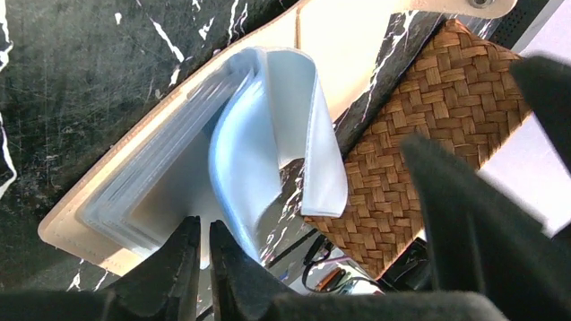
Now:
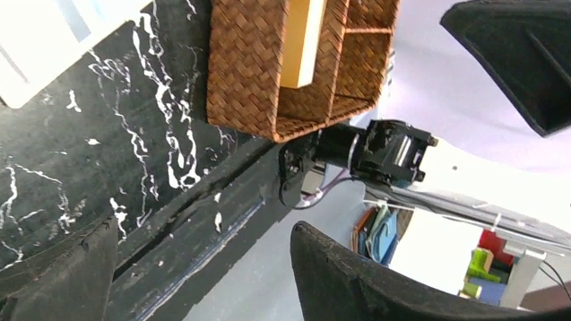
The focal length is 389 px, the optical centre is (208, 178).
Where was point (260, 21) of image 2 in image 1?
hidden
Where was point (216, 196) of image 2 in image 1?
hidden
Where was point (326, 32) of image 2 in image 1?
hidden
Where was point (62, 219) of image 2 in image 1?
out of view
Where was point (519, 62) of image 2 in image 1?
moved
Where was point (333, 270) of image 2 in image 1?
on the gripper
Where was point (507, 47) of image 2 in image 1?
moved
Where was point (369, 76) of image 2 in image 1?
hidden
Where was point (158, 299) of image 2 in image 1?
out of view
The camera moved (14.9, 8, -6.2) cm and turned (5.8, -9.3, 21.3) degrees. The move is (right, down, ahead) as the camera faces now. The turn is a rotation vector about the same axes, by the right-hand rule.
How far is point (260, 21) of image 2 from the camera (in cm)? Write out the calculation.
Same point in image 1: hidden, so can't triangulate
Depth ≈ 30.9 cm
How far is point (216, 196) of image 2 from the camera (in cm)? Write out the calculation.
Same point in image 1: hidden, so can't triangulate
Depth ≈ 43.6 cm
